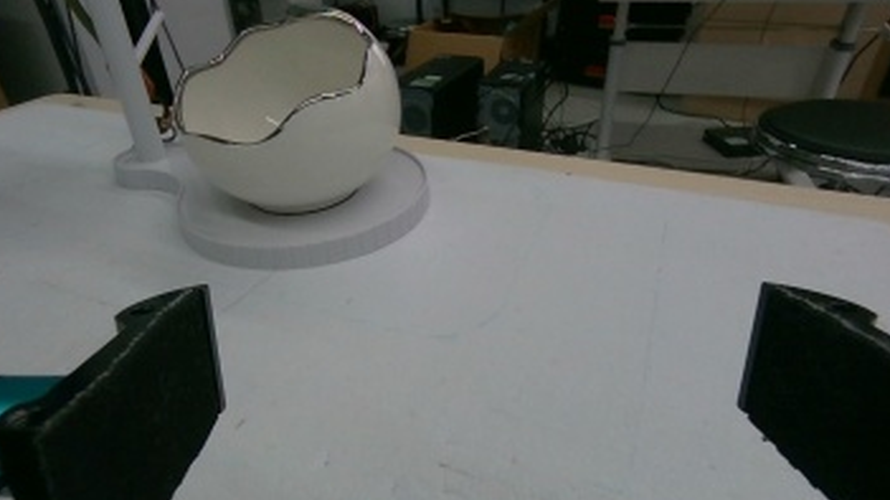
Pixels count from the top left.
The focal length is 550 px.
estimated width of the white egg-shaped bowl at (308,148) (inches) ... 5
